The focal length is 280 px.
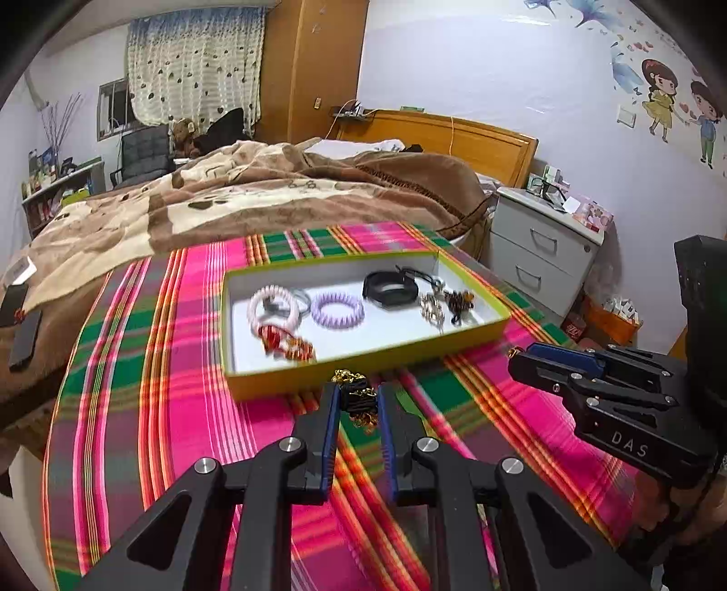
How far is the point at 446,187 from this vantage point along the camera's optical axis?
2.832 ft

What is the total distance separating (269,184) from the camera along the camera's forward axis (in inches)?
35.95

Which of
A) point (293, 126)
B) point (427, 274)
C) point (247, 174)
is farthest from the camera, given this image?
point (293, 126)

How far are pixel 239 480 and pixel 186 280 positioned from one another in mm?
330

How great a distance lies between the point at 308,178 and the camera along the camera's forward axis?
0.982m

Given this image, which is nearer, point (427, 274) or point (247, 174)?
point (427, 274)

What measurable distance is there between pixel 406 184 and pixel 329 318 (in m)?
0.842

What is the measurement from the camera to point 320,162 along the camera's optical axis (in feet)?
4.127

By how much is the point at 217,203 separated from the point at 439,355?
755mm

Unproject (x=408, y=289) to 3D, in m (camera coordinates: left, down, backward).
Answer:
(-0.054, -0.032, -0.309)

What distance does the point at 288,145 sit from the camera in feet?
4.068

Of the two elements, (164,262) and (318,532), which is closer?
(318,532)

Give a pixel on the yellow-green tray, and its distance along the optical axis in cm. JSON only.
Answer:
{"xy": [364, 359], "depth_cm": 21.4}

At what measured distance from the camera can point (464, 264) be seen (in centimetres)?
42.8

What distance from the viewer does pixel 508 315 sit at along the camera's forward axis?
0.274 metres

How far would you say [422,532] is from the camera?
0.440 feet

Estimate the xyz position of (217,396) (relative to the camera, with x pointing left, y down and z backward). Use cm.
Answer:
(11.4, 6.3, -19.7)

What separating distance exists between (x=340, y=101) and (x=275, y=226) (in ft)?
5.831
